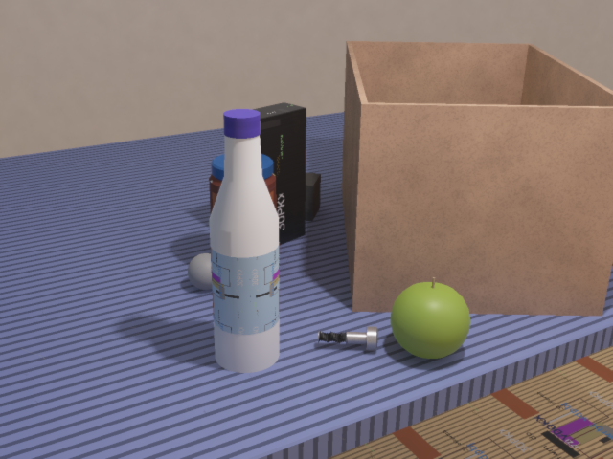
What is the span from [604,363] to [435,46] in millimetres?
1198

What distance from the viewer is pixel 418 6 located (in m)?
3.169

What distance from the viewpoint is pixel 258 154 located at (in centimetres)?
60.1

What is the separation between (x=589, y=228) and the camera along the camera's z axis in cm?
72.2

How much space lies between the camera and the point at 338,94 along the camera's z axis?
3.216 metres

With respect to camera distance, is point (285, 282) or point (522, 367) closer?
point (522, 367)

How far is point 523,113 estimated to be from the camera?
0.677 metres

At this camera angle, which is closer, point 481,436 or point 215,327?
point 215,327

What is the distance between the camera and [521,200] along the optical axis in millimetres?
711

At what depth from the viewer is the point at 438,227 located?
72.3cm

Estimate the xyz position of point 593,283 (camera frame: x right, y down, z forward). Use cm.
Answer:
(29.3, 5.5, 74.6)

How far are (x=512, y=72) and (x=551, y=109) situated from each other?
0.380m

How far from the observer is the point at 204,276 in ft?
2.560

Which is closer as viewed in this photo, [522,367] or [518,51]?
[522,367]

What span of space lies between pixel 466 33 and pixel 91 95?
166.2 centimetres

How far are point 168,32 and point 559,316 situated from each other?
245.6 centimetres

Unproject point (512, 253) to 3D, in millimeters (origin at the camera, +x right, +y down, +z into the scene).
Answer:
(208, 25, 734)

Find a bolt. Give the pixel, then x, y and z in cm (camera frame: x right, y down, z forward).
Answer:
[352,338], at (4.4, 10.2, 68.7)
